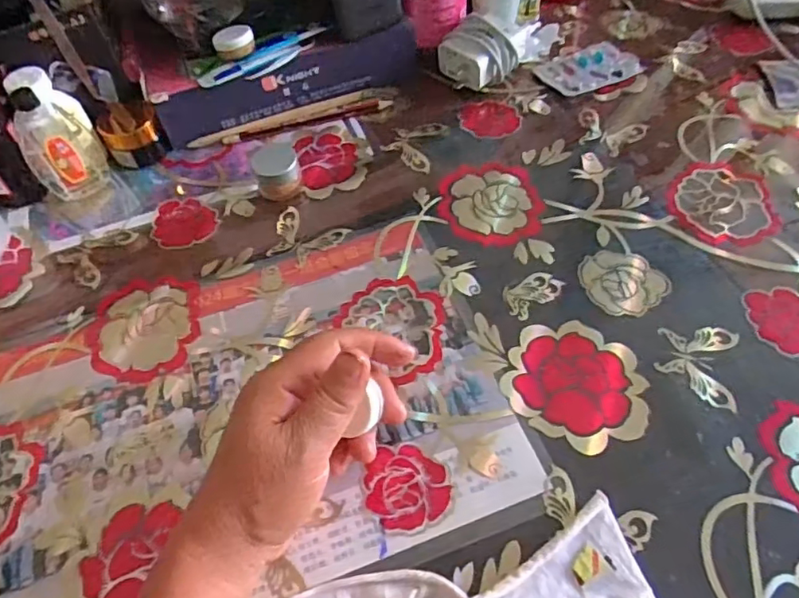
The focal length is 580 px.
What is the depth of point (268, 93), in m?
0.457
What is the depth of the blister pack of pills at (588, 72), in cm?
49.5
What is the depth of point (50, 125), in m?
0.400
